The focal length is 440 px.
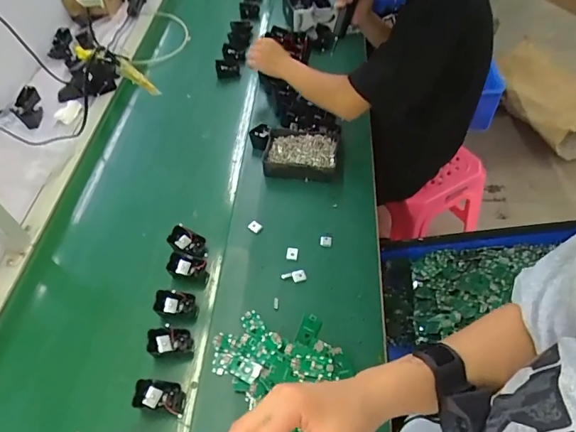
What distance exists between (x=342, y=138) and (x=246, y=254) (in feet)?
1.233

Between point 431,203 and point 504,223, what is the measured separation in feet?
2.599

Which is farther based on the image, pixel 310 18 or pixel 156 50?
pixel 156 50

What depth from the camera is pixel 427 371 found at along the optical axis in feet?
1.253

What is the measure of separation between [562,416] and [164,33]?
5.184 feet

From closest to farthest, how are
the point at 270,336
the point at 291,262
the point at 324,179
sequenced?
the point at 270,336, the point at 291,262, the point at 324,179

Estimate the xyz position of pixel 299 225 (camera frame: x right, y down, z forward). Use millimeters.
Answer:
(23, 20, 897)

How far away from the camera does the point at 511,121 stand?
2078 millimetres

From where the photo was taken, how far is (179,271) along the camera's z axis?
32.64 inches

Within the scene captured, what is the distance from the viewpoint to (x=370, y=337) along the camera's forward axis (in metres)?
0.741

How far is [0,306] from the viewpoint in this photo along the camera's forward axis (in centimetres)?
81.8

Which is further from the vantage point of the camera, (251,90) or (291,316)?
(251,90)

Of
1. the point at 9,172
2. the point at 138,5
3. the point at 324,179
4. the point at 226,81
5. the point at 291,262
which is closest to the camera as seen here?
the point at 291,262

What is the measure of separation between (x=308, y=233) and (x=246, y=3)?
1.009 m

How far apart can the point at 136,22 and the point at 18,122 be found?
2.021 ft

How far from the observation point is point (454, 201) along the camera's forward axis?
4.407 feet

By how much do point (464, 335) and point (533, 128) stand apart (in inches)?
85.02

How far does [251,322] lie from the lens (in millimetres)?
760

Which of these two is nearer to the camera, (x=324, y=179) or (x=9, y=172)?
(x=324, y=179)

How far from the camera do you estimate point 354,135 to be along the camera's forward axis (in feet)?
3.428

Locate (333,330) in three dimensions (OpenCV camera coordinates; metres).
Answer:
(0.077, 0.193, 0.741)

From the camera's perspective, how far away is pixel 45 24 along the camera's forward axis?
4.739 ft

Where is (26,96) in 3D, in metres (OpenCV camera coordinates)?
(-0.720, -0.330, 1.215)
